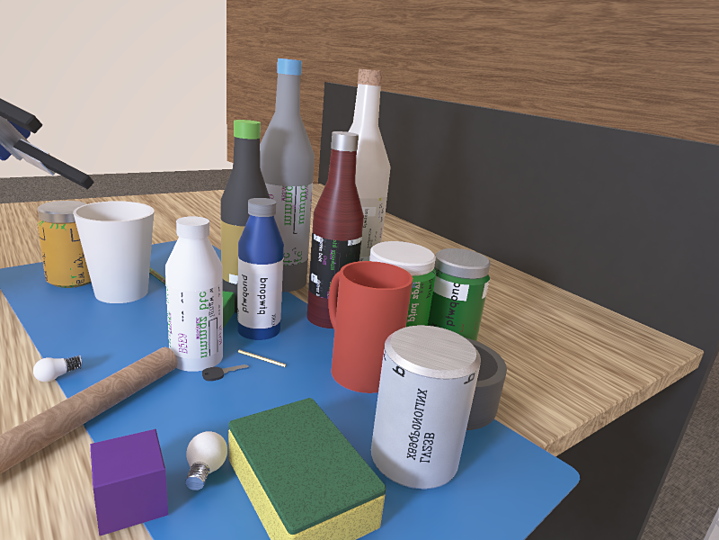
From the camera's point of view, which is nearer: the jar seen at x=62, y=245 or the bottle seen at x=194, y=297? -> The bottle
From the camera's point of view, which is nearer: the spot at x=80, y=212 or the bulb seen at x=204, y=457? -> The bulb seen at x=204, y=457
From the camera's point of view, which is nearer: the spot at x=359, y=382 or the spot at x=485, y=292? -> The spot at x=359, y=382
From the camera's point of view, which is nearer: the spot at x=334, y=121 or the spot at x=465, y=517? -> The spot at x=465, y=517
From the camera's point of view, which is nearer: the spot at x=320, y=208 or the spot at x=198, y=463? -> The spot at x=198, y=463
